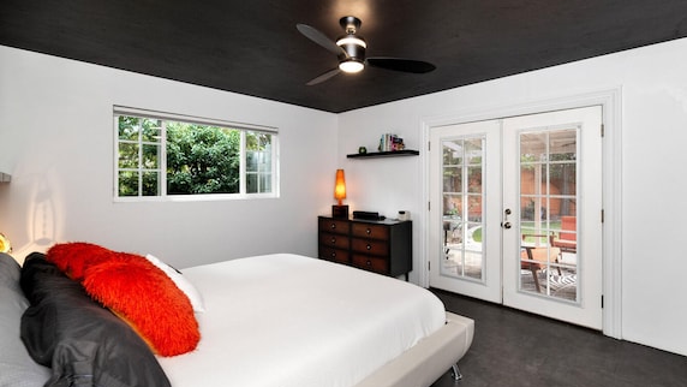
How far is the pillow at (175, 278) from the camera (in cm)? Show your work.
Edges: (148, 254), (201, 312)
Actual span ≈ 39.8 cm
Span in pixels = √((201 − 148)² + (312 − 254)²) = 79 px
Focal length ≈ 350 px
Depth = focal length × actual span ÷ span in pixels = 350 × 39.8 ÷ 79 = 176.3 cm
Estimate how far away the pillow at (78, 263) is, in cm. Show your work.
Edges: (45, 253), (114, 253)
Actual span ≈ 33.1 cm
Span in pixels = 114 − 45 = 69 px
Depth = focal length × actual span ÷ span in pixels = 350 × 33.1 ÷ 69 = 167.9 cm
